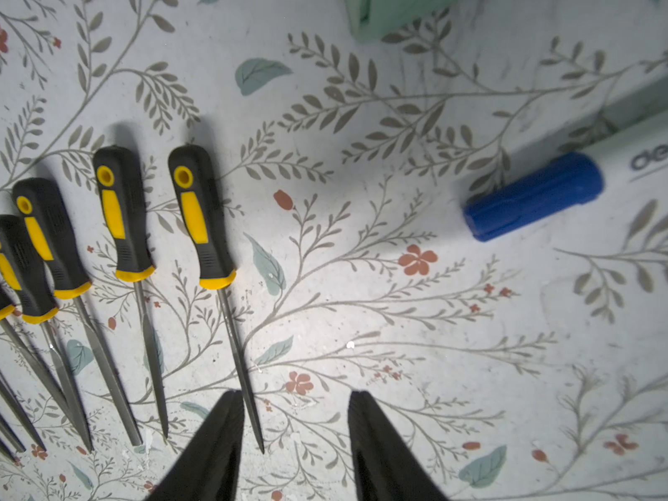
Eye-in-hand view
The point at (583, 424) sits 15 cm from the camera.
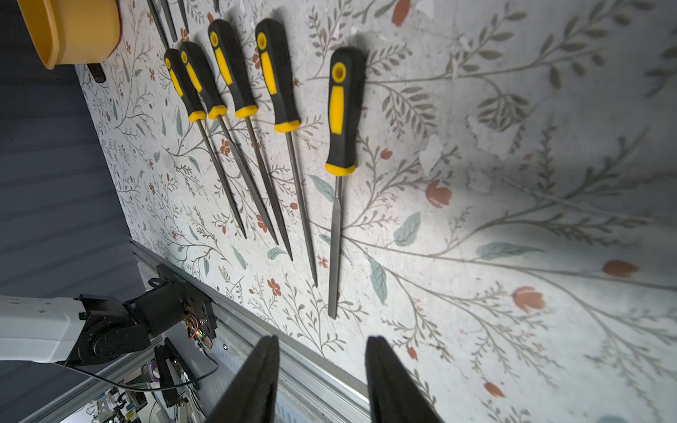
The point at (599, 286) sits 11 cm from the camera.
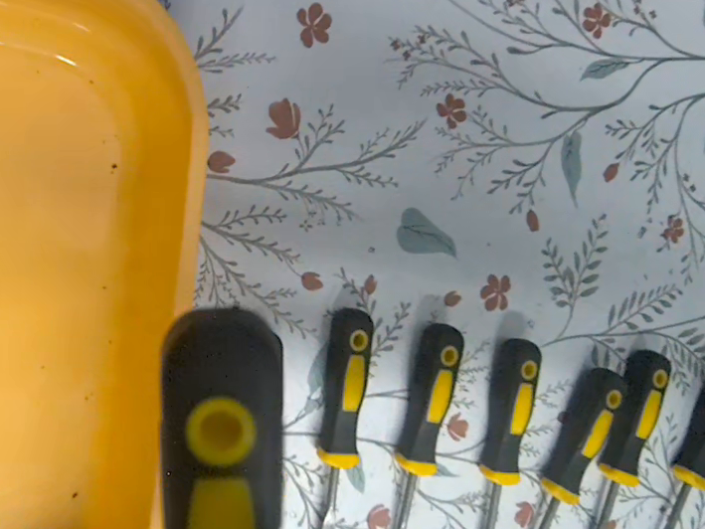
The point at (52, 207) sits 23 cm from the camera.
